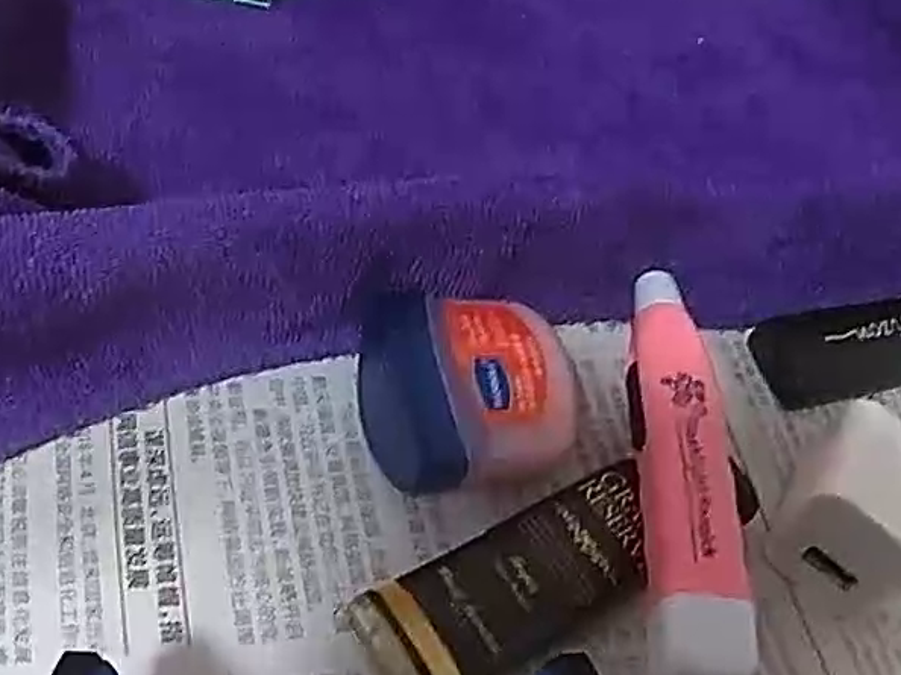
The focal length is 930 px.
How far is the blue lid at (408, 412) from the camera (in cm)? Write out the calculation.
True span ~ 3.6 cm
Opposite edges: (379, 294), (428, 491)
Span in pixels = sqrt((428 - 379)**2 + (491 - 294)**2) = 203 px
Depth = focal length * true span / span in pixels = 930 * 3.6 / 203 = 16.5 cm
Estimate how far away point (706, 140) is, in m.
0.225
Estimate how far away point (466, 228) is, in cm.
15.6
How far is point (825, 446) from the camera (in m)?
0.158
